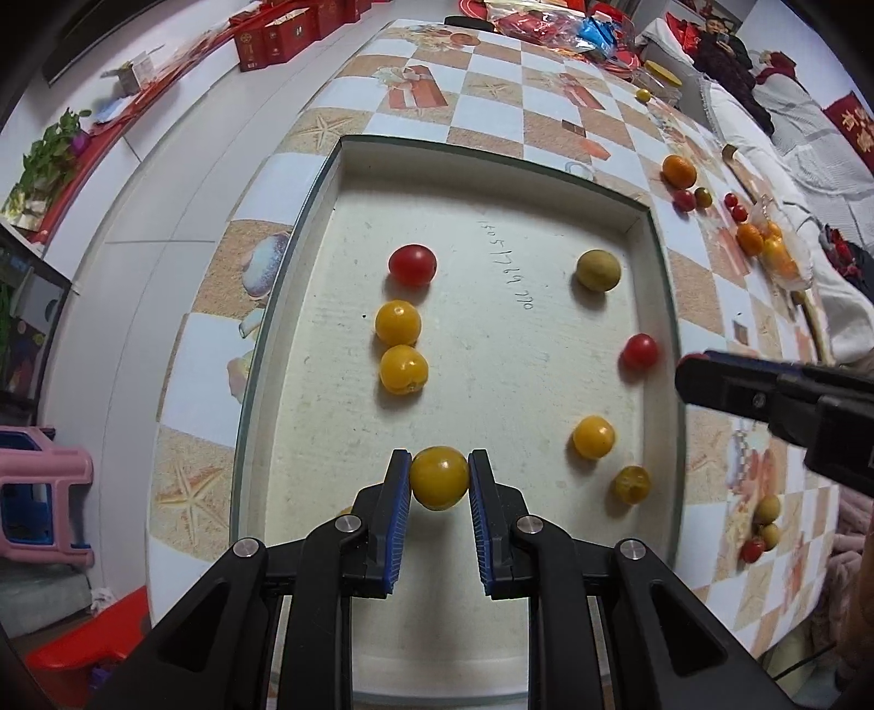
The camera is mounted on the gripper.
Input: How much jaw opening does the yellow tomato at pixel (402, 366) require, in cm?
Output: 2.1 centimetres
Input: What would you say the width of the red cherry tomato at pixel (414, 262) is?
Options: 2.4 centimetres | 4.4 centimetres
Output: 2.4 centimetres
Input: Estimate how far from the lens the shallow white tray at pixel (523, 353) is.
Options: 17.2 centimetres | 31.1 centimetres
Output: 17.2 centimetres
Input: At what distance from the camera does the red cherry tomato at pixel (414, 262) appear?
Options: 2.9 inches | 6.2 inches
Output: 6.2 inches
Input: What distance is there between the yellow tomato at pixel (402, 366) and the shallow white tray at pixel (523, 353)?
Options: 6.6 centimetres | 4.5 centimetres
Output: 6.6 centimetres
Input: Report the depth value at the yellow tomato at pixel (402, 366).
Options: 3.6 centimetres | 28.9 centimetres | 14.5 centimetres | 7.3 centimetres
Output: 14.5 centimetres
